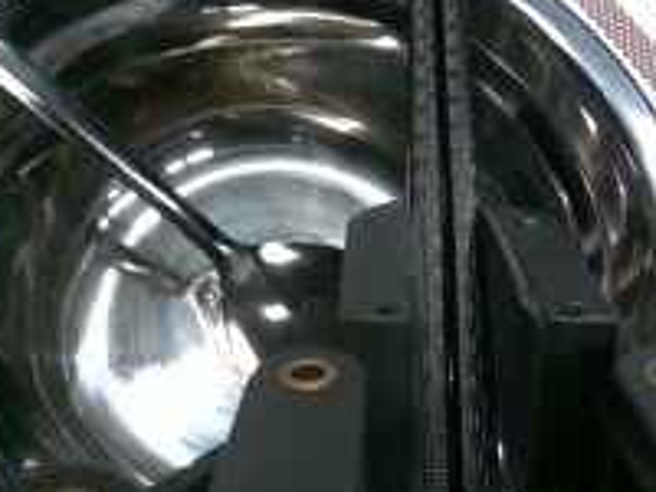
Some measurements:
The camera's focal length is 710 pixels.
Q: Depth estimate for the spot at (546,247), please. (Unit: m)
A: 0.084 meters, roughly.
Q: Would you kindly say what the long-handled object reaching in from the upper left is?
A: A spoon or ladle.
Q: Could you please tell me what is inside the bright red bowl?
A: The bowl is silver, not red; a spoon is in it.
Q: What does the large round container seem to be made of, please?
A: Shiny metal, perhaps stainless steel.
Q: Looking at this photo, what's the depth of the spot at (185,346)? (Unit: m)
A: Depth: 0.147 meters.
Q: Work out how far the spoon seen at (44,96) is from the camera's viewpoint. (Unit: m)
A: The spoon seen at (44,96) sits about 0.124 meters away.
